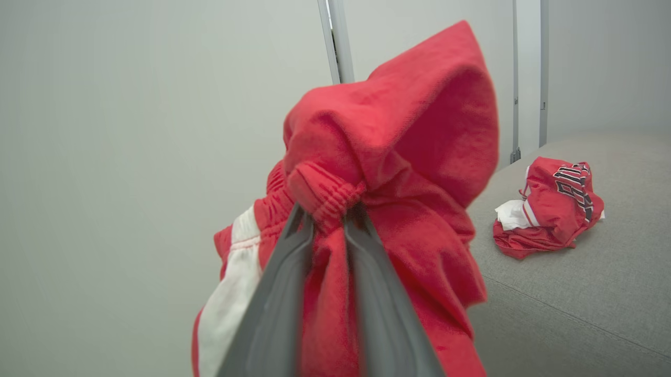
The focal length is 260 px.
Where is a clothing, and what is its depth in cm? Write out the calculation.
Position in the image: (541, 221)
Edges: (507, 254), (589, 166)
Size in the image = sqrt((589 - 507)^2 + (254 - 166)^2) = 120 px
Physical size ≈ 20.3 cm
Distance = focal length * physical size / size in the image = 260 * 20.3 / 120 = 44.0 cm
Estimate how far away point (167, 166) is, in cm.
51.7
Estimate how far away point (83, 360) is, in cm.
47.2
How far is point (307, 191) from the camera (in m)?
0.084
